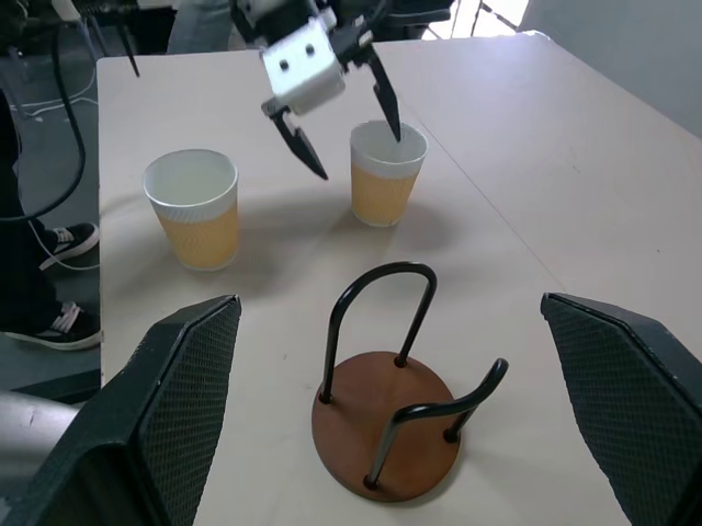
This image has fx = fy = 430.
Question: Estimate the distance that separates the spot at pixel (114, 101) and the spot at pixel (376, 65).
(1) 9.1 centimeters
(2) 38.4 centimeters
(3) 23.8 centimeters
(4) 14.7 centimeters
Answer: (2)

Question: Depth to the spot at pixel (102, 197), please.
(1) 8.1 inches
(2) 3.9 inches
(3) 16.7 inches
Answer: (3)

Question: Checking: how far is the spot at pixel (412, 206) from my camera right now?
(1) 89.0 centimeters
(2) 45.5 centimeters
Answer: (2)

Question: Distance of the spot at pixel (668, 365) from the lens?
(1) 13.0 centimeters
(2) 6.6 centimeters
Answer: (2)

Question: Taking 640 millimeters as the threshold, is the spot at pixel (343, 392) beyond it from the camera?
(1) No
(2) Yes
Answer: (1)

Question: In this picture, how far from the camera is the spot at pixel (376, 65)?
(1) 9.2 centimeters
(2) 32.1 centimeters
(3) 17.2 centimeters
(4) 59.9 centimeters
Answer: (2)

